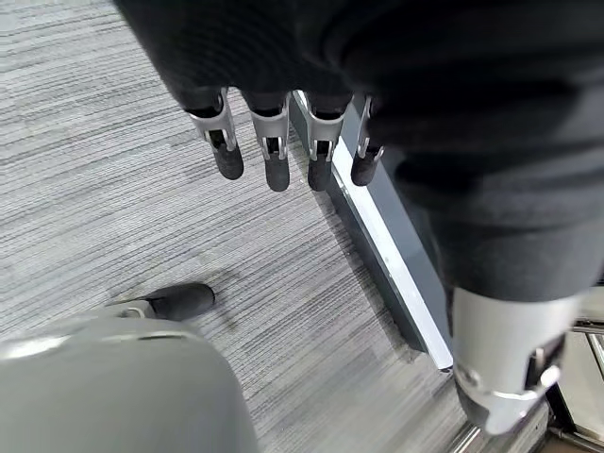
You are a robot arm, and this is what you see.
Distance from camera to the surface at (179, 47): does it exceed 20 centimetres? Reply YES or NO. NO
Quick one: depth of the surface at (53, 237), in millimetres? 482 millimetres
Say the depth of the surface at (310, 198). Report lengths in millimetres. 633 millimetres
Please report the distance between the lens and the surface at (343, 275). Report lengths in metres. 0.638 metres
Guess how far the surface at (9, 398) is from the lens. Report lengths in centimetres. 13.3 centimetres
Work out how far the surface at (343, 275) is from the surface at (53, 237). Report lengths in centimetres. 52.2 centimetres
